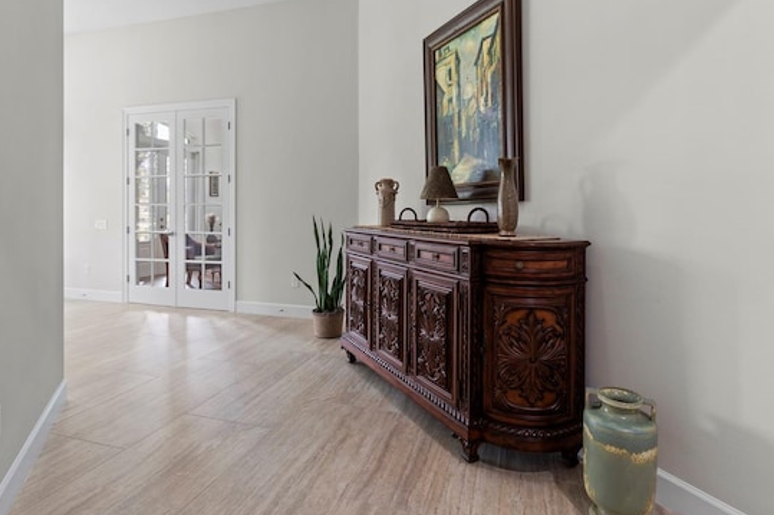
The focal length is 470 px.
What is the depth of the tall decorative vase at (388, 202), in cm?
352.9
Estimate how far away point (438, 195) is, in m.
2.930
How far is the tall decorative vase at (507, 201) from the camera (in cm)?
230.9
